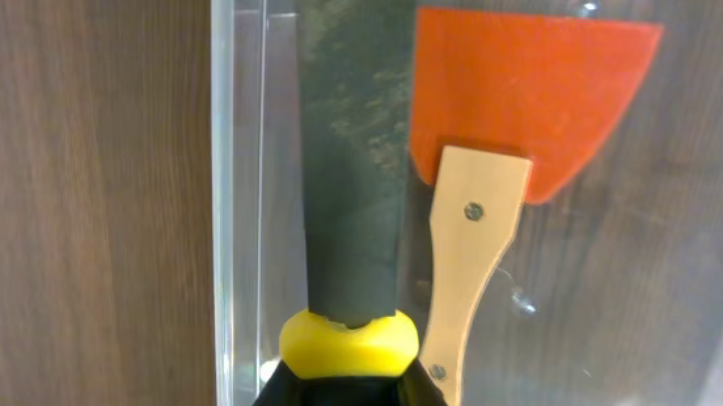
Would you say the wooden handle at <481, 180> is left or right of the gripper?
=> Right
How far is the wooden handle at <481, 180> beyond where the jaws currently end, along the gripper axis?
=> About 3.8 in
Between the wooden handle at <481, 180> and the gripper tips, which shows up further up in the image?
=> The wooden handle at <481, 180>
